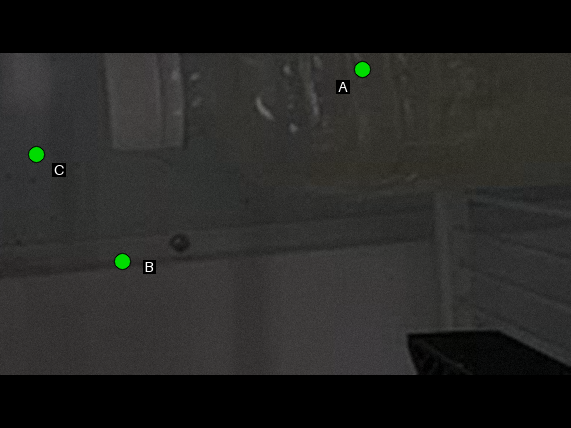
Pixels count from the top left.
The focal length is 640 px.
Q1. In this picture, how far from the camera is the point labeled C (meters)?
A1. 0.291 m.

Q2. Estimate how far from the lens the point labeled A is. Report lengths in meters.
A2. 0.143 m.

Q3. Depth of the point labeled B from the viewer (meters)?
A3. 0.292 m.

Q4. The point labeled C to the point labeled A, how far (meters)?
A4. 0.200 m.

